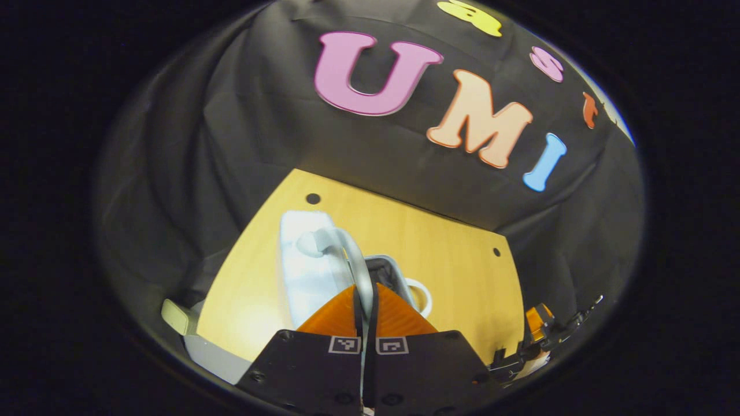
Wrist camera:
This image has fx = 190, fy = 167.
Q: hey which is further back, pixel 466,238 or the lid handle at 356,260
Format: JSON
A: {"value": "pixel 466,238"}
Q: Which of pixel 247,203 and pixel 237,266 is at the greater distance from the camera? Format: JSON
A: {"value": "pixel 247,203"}
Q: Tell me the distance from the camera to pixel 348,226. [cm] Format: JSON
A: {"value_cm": 57.9}
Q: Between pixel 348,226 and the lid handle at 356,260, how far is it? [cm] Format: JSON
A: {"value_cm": 44.5}
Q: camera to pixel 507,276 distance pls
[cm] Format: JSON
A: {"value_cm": 62.2}
